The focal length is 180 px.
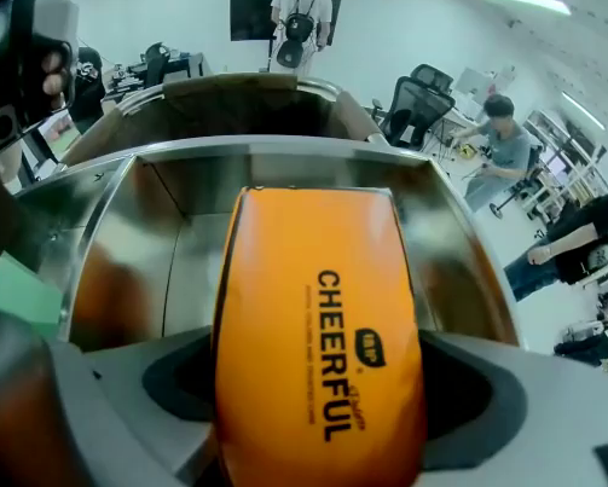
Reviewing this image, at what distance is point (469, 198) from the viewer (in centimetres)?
140.2

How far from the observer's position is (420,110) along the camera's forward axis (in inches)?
42.30

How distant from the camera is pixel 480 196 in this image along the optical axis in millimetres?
1299

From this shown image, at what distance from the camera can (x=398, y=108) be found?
45.07 inches

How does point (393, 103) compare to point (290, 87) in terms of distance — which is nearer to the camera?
point (290, 87)

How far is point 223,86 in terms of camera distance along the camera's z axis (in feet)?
0.90

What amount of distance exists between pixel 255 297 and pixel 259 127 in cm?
39.3

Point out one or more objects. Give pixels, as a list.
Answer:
- orange pack (318, 334)

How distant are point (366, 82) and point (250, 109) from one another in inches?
122.68

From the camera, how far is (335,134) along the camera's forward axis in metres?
0.28

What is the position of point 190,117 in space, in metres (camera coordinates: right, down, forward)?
(-0.243, -0.259, 0.307)

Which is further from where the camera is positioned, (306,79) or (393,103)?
(393,103)

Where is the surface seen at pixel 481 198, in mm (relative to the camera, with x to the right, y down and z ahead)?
(1772, -454, 1307)

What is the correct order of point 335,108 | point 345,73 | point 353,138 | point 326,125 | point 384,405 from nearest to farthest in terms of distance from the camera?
point 384,405 < point 353,138 < point 335,108 < point 326,125 < point 345,73

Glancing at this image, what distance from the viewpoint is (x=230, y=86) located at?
276 mm

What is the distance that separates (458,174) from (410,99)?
185.5cm

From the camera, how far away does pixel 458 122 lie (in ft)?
4.96

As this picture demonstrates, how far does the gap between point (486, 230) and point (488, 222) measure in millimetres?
203
